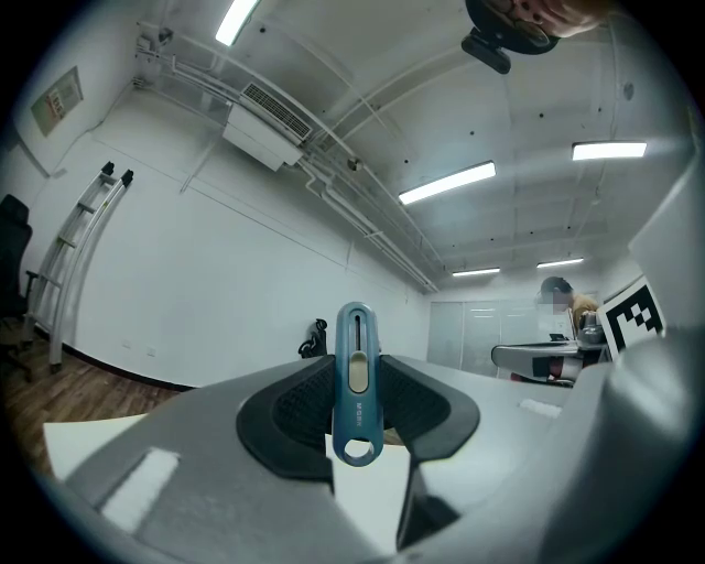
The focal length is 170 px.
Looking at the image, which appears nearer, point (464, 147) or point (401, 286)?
point (464, 147)

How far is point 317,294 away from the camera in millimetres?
1502

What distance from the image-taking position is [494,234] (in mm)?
1726

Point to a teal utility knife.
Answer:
(357, 386)

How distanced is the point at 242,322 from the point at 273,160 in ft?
4.016

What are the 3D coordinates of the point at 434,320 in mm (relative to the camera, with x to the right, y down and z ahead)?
(1499, 745, 2815)

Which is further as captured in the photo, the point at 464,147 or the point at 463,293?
the point at 463,293

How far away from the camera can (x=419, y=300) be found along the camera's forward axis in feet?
9.492

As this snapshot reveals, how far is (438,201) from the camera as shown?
1.581m

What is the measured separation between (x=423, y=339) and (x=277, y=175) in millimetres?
3289

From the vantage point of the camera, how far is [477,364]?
2.073 metres

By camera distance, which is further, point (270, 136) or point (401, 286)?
point (401, 286)

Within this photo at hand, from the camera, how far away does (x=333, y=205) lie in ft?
4.478

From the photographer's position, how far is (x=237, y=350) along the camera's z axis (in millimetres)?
963

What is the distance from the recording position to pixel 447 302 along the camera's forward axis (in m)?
2.758

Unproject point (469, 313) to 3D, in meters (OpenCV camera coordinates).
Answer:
(1.977, 0.573, 2.430)

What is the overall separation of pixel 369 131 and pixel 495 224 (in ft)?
5.742

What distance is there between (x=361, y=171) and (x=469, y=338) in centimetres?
286.1
